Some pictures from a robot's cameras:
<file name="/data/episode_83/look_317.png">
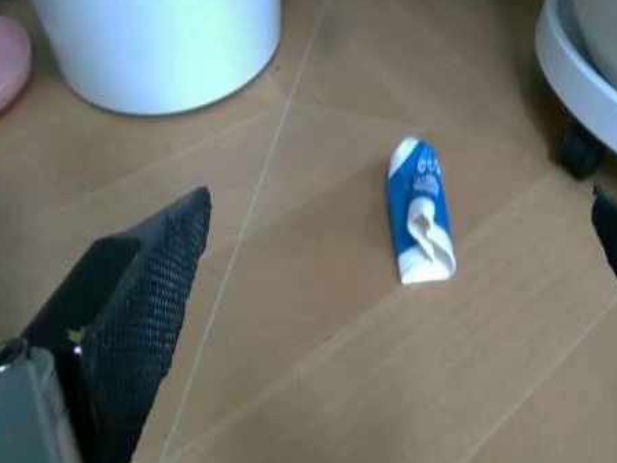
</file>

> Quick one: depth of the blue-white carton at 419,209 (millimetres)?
451 mm
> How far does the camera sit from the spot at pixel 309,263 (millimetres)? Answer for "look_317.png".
506 mm
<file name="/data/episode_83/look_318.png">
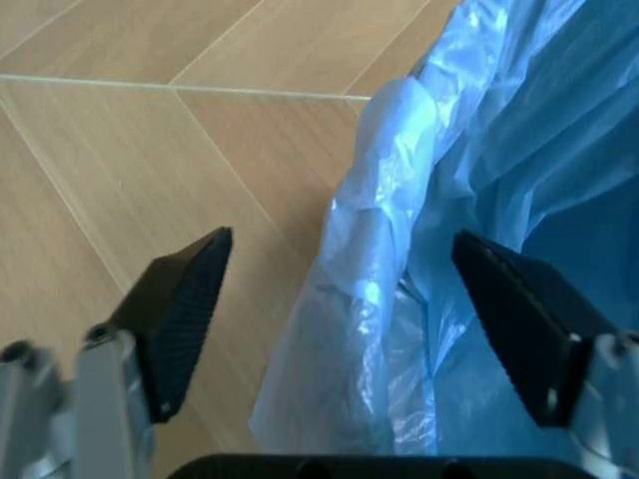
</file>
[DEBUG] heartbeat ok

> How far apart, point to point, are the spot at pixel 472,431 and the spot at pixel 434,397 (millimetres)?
34 mm
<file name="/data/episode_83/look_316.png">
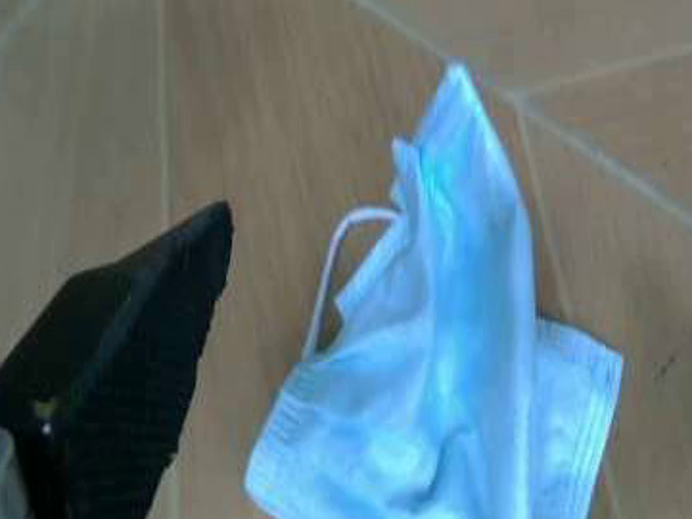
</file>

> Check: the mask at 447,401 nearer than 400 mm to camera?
Yes
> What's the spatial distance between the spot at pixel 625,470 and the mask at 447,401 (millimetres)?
69 mm
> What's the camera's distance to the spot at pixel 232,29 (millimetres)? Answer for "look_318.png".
384 mm
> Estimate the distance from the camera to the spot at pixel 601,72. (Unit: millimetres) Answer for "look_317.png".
505 mm
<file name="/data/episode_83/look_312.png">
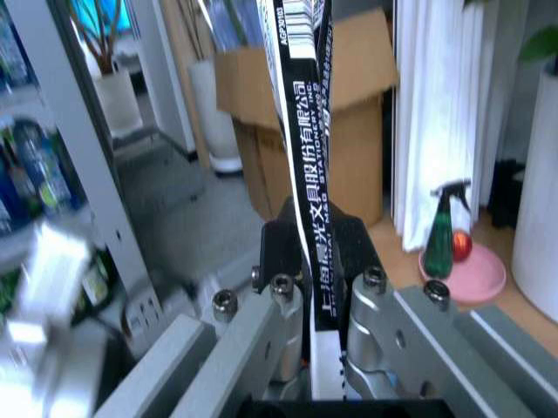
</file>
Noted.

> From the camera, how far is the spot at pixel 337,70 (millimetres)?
764 mm
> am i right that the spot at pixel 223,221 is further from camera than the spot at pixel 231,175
No
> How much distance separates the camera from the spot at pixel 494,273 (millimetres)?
755 mm
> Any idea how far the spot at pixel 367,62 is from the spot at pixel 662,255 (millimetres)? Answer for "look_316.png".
133 mm
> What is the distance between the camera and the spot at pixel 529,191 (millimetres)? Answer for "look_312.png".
643 mm
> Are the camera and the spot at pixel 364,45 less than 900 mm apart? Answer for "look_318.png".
Yes
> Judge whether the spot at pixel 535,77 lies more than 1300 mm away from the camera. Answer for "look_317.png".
No
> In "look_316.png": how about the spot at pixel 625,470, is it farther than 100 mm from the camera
Yes
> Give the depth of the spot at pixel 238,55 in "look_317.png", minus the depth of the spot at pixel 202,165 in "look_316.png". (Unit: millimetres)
378 mm
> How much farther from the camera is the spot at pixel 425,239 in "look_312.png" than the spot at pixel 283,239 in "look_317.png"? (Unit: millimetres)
358 mm
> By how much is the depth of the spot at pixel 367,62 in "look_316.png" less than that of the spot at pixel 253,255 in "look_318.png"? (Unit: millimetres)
64 mm
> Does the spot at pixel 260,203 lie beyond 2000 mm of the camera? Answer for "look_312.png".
No
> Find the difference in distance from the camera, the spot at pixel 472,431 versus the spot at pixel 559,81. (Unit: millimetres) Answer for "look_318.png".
91 mm
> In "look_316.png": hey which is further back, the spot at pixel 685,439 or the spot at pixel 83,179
The spot at pixel 83,179
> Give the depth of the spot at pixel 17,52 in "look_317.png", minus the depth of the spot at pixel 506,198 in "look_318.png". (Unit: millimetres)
468 mm
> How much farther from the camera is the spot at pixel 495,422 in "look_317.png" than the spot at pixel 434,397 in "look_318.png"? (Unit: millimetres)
128 mm
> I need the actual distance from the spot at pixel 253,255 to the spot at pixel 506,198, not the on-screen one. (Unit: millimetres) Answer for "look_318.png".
223 mm
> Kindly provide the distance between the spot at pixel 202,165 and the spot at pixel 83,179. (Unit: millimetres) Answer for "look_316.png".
49 mm
